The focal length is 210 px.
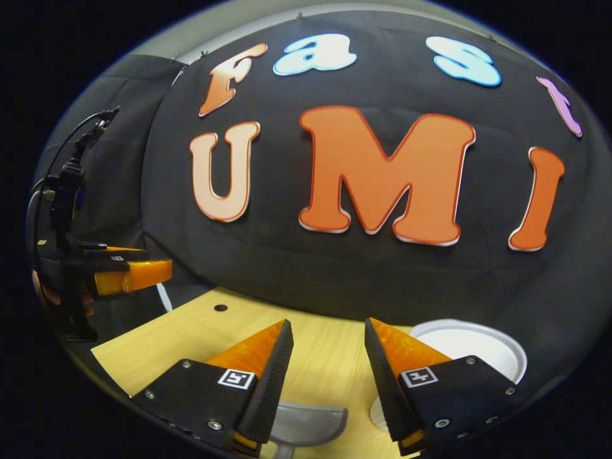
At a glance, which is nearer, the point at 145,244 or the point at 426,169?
the point at 426,169

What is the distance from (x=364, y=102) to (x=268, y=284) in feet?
1.784

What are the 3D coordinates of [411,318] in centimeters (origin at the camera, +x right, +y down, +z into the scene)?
(26.9, 26.2, 43.2)

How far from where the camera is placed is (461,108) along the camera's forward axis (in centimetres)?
26.0

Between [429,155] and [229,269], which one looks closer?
[429,155]

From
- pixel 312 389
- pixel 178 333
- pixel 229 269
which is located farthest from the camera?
pixel 229 269

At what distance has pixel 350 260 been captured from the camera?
0.439m

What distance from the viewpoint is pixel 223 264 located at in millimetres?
547

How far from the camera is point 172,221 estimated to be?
21.51 inches

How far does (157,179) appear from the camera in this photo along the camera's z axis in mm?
516

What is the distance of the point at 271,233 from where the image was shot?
1.587 ft

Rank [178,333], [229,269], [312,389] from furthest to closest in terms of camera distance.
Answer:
[229,269]
[178,333]
[312,389]

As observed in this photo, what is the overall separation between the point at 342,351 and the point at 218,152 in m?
0.623

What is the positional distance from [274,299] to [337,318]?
0.186 m

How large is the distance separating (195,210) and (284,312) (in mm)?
412

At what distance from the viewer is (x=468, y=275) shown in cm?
35.9

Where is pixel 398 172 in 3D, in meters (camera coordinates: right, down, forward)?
(0.173, -0.125, 0.347)

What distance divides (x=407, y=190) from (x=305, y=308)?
42.0 centimetres

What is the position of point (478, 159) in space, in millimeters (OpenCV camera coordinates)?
(355, -173, 289)

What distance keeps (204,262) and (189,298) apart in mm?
183

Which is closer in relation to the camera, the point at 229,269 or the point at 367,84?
the point at 367,84

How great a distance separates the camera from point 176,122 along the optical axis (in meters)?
0.448

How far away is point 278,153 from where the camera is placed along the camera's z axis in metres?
0.427
